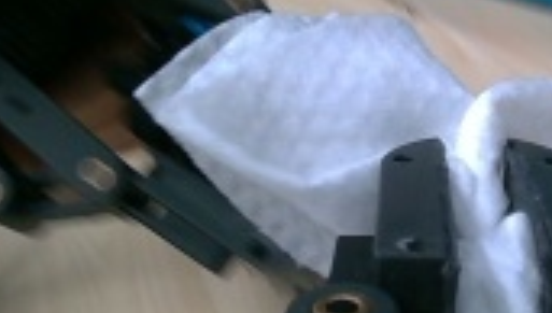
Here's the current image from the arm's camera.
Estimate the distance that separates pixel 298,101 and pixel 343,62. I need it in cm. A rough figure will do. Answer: Around 1 cm, point to point.
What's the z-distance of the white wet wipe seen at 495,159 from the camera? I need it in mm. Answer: It's roughly 98 mm from the lens.
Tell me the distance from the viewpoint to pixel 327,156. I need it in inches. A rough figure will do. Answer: It's roughly 5 in from the lens.
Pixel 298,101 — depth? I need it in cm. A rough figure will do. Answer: 13 cm.
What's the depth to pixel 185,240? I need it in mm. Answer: I'd say 149 mm.
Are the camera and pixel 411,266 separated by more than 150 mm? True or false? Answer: False.
